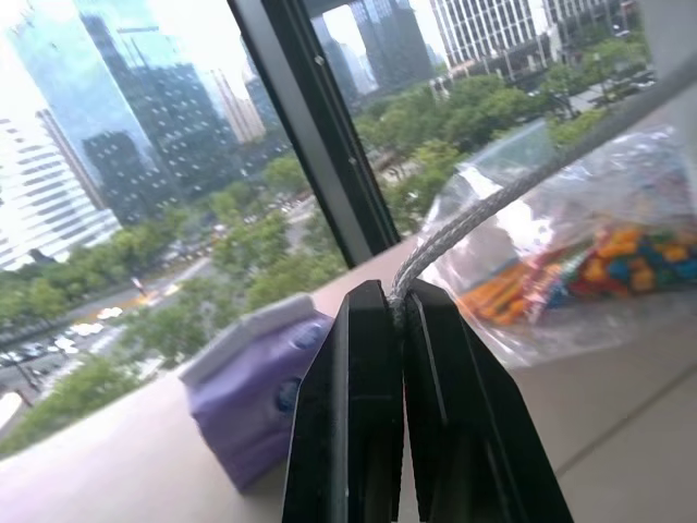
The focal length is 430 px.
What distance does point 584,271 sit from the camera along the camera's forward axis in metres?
0.291

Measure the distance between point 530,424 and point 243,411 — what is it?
0.872ft

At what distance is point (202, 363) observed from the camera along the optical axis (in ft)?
1.103

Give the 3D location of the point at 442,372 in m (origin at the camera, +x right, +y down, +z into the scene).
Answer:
(0.014, 0.017, 0.065)

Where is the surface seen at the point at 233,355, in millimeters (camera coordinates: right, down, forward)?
(-91, 73, 339)

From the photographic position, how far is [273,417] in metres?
0.302

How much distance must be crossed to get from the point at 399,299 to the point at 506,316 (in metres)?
0.247

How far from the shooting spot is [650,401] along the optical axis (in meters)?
0.236

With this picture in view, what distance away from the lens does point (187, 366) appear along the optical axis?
0.338 metres

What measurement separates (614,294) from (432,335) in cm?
26.7

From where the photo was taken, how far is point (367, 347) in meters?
0.070

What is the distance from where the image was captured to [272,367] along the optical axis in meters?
0.301

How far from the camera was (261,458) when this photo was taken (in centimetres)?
30.5
